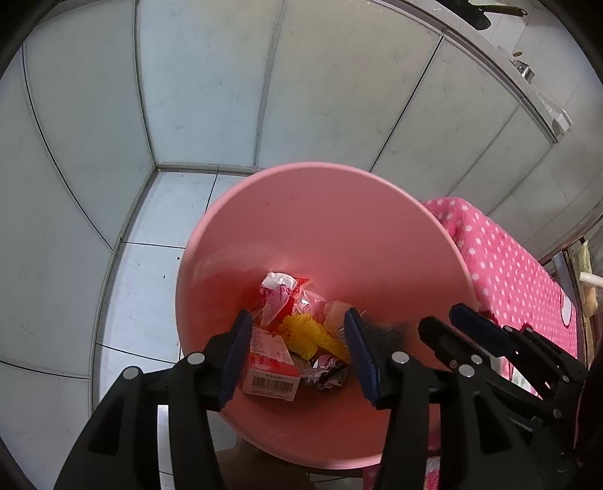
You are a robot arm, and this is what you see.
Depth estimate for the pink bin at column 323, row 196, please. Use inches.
~8.1 inches

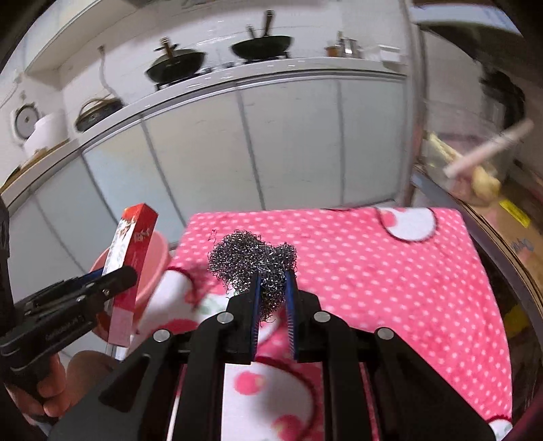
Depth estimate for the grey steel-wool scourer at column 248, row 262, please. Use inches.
~5.5 inches

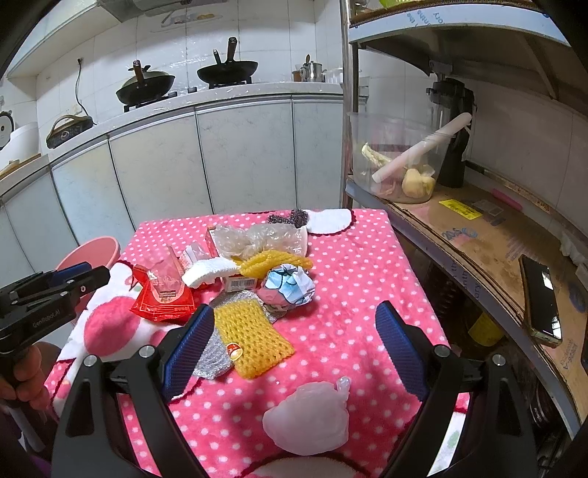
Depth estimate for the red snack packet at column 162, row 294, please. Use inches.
~9.5 inches

